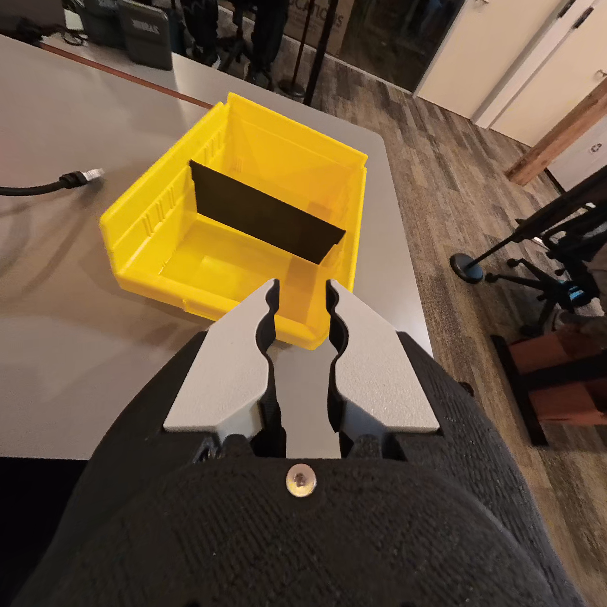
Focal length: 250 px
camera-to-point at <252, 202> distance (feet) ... 1.0
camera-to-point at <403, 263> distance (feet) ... 1.5
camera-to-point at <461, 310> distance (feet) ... 5.0
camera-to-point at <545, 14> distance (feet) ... 8.9
